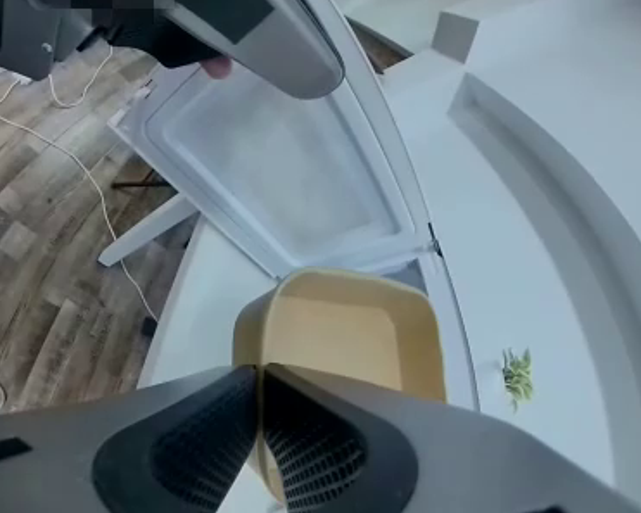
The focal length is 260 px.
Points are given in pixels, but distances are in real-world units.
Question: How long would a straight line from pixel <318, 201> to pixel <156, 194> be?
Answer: 107.2 cm

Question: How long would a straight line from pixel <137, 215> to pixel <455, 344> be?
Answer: 115.9 cm

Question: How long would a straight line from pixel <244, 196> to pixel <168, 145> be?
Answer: 10.7 cm

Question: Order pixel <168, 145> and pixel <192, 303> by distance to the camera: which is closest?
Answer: Pixel <168, 145>

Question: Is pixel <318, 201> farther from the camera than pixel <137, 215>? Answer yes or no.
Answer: No

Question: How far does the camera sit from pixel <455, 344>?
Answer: 29.9 cm

